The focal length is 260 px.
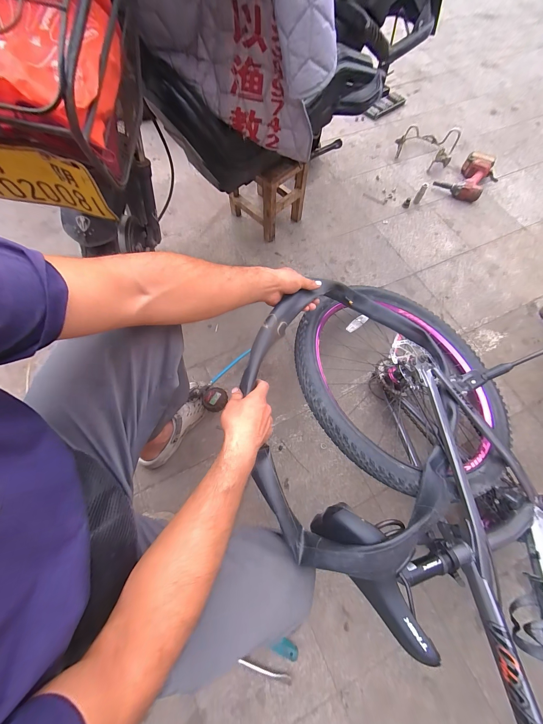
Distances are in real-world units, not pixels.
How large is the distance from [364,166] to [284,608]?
1.680m

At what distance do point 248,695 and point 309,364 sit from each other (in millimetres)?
768

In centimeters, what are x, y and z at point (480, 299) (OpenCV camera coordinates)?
(80.4, -24.1, 98.3)

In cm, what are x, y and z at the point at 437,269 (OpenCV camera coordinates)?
(67.7, -37.9, 104.1)

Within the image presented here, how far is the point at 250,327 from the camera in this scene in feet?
3.019

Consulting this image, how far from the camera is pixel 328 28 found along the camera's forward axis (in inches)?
15.78

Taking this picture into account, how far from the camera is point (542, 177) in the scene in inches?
48.93

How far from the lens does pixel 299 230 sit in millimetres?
1120

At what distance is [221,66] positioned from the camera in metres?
0.573

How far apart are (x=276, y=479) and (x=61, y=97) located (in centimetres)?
58.5

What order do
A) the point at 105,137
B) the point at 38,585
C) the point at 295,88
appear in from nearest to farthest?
1. the point at 38,585
2. the point at 105,137
3. the point at 295,88

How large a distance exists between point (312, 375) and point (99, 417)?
41.8 cm

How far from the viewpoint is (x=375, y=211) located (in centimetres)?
115.5

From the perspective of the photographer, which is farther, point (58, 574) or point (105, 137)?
point (105, 137)

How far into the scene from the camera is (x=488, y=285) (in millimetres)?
1008

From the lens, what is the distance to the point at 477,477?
587mm

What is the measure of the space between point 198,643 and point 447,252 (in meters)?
1.410

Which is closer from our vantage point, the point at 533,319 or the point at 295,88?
the point at 295,88

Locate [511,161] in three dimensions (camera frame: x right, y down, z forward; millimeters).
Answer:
(1208, -1011, 1288)

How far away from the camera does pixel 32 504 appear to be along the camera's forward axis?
0.780ft

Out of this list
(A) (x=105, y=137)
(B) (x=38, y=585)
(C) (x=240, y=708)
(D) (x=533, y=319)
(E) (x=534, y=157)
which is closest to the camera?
(B) (x=38, y=585)

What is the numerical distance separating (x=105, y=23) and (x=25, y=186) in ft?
0.842

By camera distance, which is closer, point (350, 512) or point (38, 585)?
point (38, 585)
